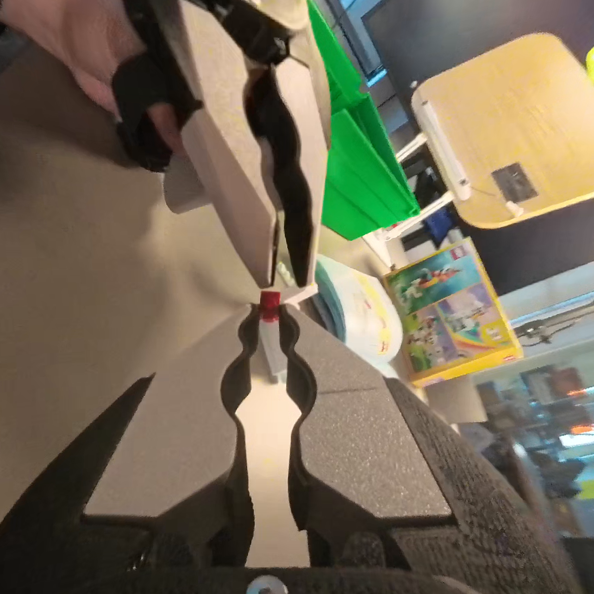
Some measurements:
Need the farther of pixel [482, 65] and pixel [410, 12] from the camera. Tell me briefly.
Pixel [410, 12] is the farther one.
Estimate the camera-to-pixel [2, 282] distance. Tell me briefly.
About 13.4 centimetres.
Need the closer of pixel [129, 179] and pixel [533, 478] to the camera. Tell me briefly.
That's pixel [129, 179].
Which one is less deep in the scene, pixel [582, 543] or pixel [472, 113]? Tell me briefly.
Pretty sure it's pixel [472, 113].
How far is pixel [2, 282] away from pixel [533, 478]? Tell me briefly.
286.2 centimetres
